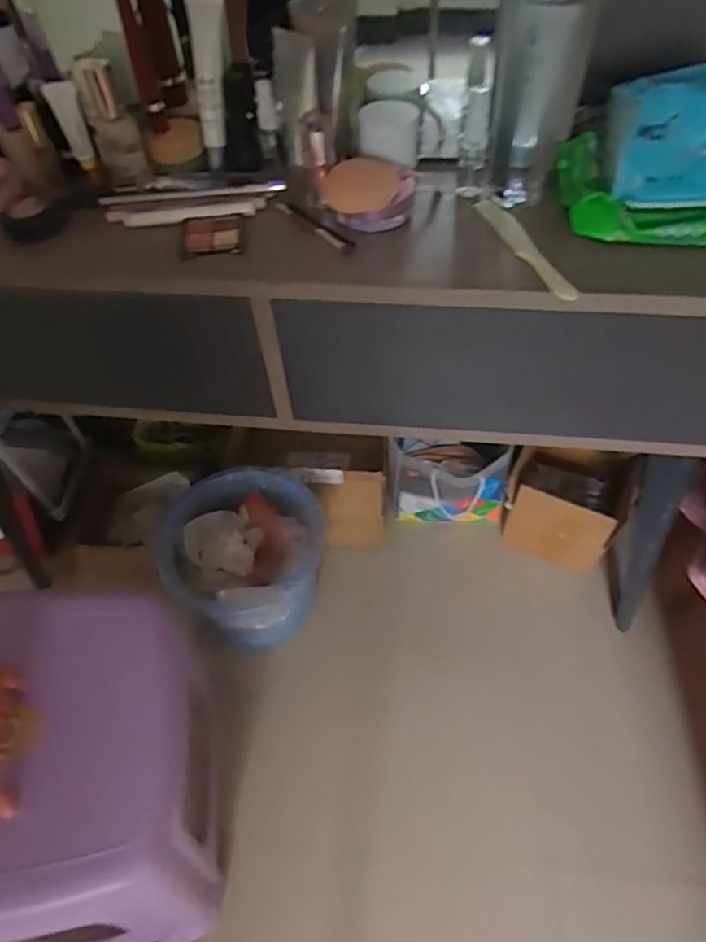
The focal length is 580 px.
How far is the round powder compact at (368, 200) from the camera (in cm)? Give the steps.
Edge pixels: (320, 194), (415, 194)
Actual size: about 9.0 cm
Size in pixels = 415 - 320 = 95 px
Distance from the camera = focal length * actual size / size in pixels = 580 * 9.0 / 95 = 54.9 cm
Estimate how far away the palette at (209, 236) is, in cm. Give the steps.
Edge pixels: (181, 238), (244, 234)
Actual size: about 6.0 cm
Size in pixels = sqrt((244 - 181)^2 + (238 - 234)^2) = 63 px
Distance from the camera = focal length * actual size / size in pixels = 580 * 6.0 / 63 = 55.2 cm
